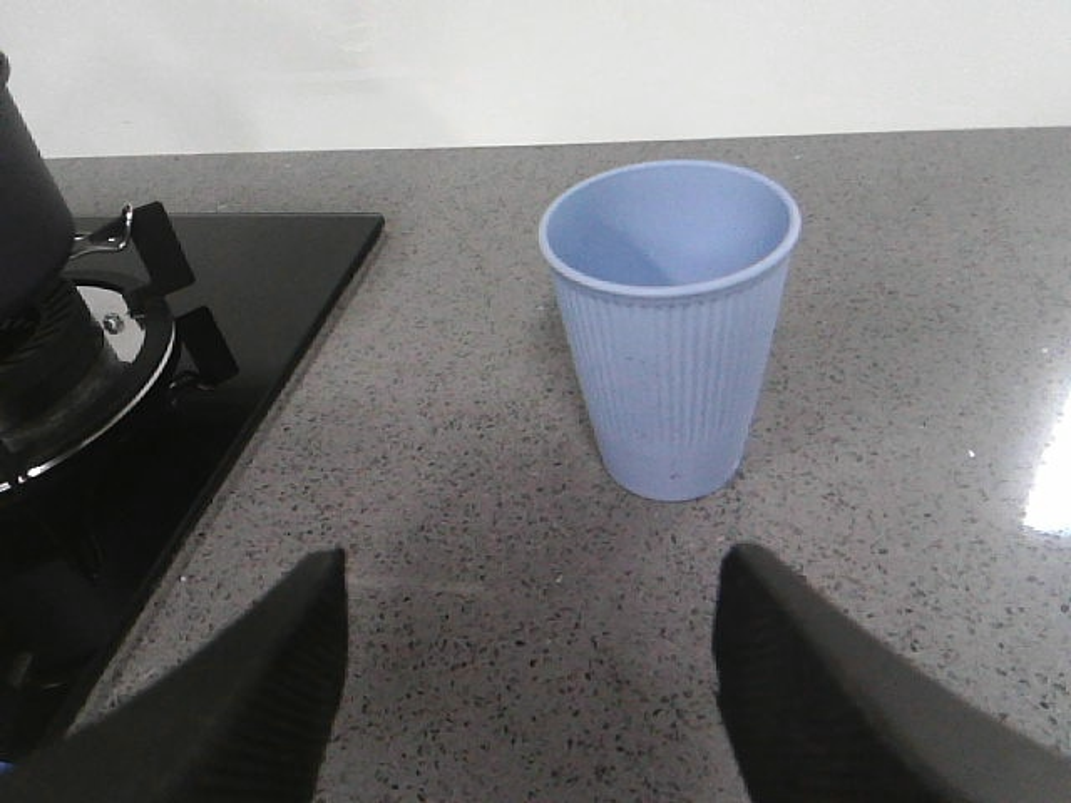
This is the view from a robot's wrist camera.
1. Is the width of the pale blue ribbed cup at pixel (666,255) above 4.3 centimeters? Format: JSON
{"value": true}
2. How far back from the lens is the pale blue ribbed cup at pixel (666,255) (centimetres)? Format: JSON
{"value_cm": 30.6}
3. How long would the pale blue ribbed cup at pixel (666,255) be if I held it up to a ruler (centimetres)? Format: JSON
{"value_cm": 11.6}
